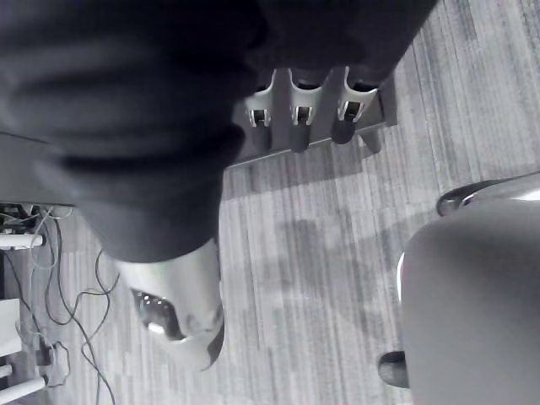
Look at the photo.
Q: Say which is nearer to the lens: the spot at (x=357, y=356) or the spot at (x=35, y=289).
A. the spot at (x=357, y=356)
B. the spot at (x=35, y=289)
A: A.
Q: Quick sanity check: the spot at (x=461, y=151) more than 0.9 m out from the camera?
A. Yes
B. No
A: B.
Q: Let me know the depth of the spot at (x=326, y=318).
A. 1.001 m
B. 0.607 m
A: B.
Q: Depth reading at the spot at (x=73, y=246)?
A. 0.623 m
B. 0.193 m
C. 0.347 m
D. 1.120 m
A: D.
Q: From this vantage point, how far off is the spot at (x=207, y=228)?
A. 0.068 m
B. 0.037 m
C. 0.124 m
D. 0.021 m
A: A.
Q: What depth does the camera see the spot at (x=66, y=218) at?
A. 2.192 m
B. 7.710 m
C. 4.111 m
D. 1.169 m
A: D.
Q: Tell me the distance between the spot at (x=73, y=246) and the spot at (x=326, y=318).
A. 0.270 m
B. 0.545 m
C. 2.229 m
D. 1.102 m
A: D.
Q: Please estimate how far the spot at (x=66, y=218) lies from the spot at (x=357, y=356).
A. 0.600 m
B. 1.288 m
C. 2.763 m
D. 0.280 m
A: B.
